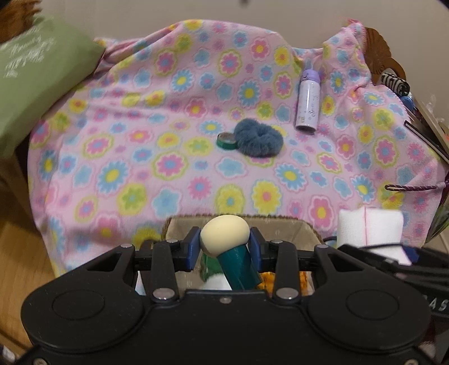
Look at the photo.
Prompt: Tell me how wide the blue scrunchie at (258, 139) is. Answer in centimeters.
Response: about 11.0 centimeters

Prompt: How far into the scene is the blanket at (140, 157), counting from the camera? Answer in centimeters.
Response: about 37.9 centimeters

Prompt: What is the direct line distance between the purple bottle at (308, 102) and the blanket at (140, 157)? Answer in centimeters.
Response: about 46.6 centimeters

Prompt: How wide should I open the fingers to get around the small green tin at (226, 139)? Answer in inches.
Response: about 1.7 inches

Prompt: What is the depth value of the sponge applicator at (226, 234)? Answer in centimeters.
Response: about 13.1 centimeters

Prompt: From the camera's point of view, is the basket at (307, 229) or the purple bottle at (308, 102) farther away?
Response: the purple bottle

